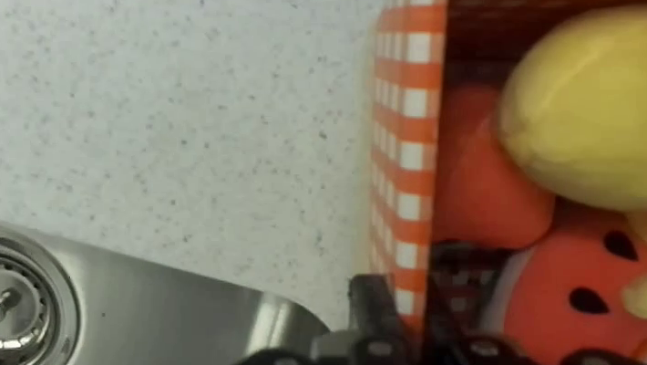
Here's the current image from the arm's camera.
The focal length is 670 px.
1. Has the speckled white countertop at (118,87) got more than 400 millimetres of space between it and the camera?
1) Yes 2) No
2
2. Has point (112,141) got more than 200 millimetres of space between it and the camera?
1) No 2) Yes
2
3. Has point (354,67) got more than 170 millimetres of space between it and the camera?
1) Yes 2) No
1
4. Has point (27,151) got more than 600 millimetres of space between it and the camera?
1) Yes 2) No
2
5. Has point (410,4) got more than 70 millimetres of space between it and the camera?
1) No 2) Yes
2
